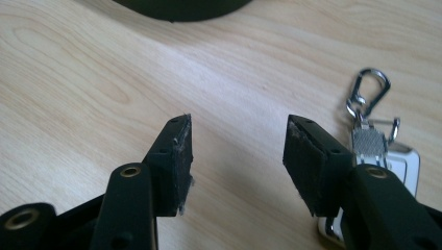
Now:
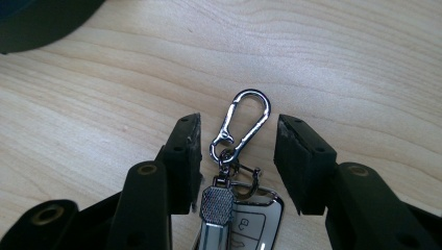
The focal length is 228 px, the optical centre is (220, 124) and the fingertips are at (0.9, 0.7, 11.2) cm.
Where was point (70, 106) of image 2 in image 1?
[219, 64]
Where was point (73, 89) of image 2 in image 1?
[223, 52]
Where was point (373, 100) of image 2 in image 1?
out of view
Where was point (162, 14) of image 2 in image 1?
[296, 11]
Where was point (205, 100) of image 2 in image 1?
[332, 73]
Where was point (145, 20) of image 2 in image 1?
[284, 14]
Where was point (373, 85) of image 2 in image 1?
out of view
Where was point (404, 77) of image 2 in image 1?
out of view
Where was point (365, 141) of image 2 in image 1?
out of view
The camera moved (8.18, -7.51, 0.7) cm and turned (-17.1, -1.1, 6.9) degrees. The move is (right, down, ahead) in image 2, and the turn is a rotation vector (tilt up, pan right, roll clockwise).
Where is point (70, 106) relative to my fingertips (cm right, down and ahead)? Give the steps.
In image 1: (219, 64)
Lens distortion: small
With the camera's turn undone = (219, 64) rotated by (17.1, 1.1, -6.9) degrees = (211, -17)
Parallax in x = 211 - 70 = 141 px
Pixels from centre = 211 - 220 = -9 px
Depth = (focal length * move right - pixels from centre * move ahead) / parallax = (228 * 8.18 - (-9) * 0.7) / 141 = (1865.04 - (-6.3)) / 141 = 1871.34 / 141 = 13.3 cm
Right of the camera ≈ -8.9 cm
Down from the camera ≈ -1.1 cm
From the fingertips = (right, down, depth) - fingertips = (-8.9, -1.1, 13.3) - (0.9, 0.7, 11.2) = (-9.8, -1.8, 2.1) cm
Is that point where the fingertips would close? no
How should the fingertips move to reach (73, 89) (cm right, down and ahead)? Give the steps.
In image 1: (223, 52)
Lens distortion: small
With the camera's turn undone = (223, 52) rotated by (17.1, 1.1, -6.9) degrees = (214, -33)
Parallax in x = 214 - 73 = 141 px
Pixels from centre = 214 - 220 = -6 px
Depth = (focal length * move right - pixels from centre * move ahead) / parallax = (228 * 8.18 - (-6) * 0.7) / 141 = (1865.04 - (-4.2)) / 141 = 1869.24 / 141 = 13.3 cm
Right of the camera = (x - centre x) * depth / focal length = (73 - 220) * 13.3 / 228 = -8.6 cm
Down from the camera = (y - centre y) * depth / focal length = (89 - 124) * 13.3 / 228 = -2.0 cm
From the fingertips = (right, down, depth) - fingertips = (-8.6, -2.0, 13.3) - (0.9, 0.7, 11.2) = (-9.5, -2.7, 2.1) cm
Is that point where the fingertips would close? no
